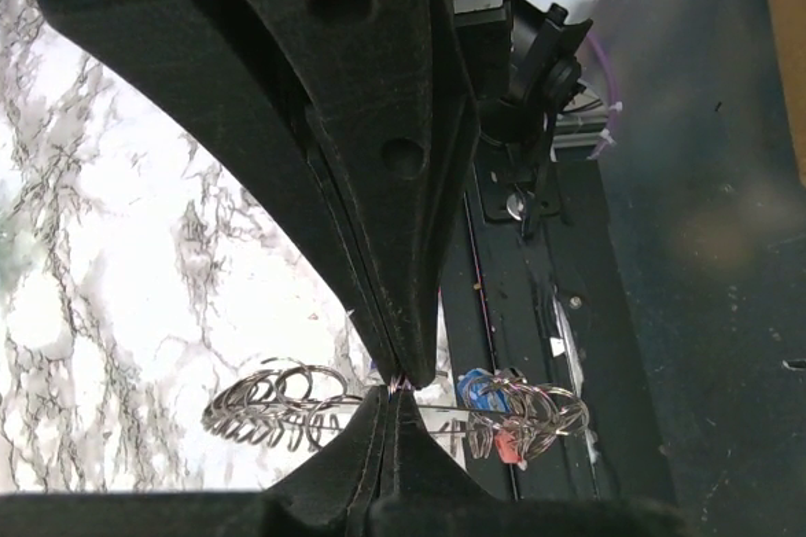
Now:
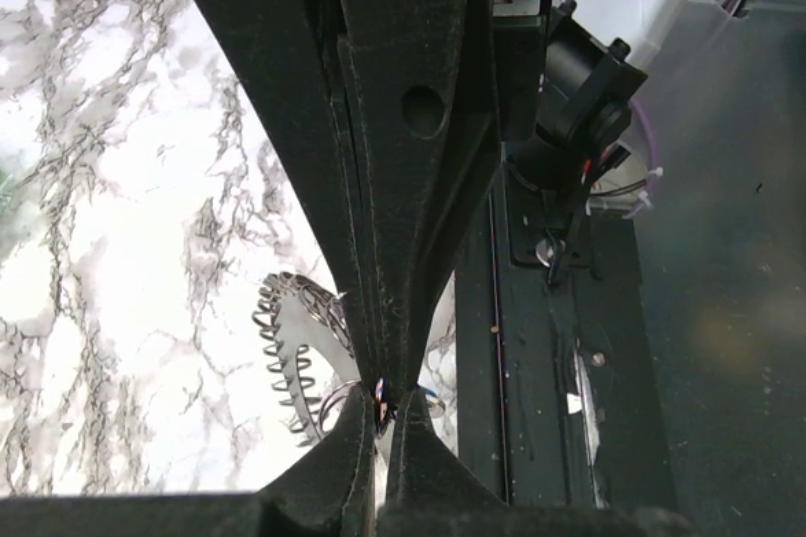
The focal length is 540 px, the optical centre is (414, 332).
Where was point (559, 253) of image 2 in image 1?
[529, 205]
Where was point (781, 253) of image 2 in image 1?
[743, 171]
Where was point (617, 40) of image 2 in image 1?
[553, 5]
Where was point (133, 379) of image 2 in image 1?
[156, 384]
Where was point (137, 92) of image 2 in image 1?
[99, 102]
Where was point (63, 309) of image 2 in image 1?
[79, 330]
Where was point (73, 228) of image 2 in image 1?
[70, 251]
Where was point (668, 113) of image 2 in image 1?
[623, 40]
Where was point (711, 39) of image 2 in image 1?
out of view
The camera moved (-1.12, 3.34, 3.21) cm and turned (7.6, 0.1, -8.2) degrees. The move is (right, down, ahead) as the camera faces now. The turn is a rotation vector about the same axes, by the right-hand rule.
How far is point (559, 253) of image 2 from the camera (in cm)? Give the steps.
Same point in image 1: (529, 205)
Lens distortion: small
Corrected for the turn = (529, 205) rotated by (-7.6, -0.1, 8.2) degrees = (537, 296)
Shift in y = 296 - 253 = 43 px
Pixels from centre = 296 - 332 = -36 px
Depth = (focal length · move down - pixels from centre · move ahead) / shift = (540 · 3.34 - (-36) · 3.21) / 43 = (1803.6 - (-115.56)) / 43 = 1919.16 / 43 = 44.6 cm
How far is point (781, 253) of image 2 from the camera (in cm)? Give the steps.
Same point in image 1: (743, 171)
Lens distortion: small
Corrected for the turn = (743, 171) rotated by (-7.6, -0.1, 8.2) degrees = (748, 293)
Shift in y = 293 - 253 = 40 px
Pixels from centre = 293 - 332 = -39 px
Depth = (focal length · move down - pixels from centre · move ahead) / shift = (540 · 3.34 - (-39) · 3.21) / 40 = (1803.6 - (-125.19)) / 40 = 1928.79 / 40 = 48.2 cm
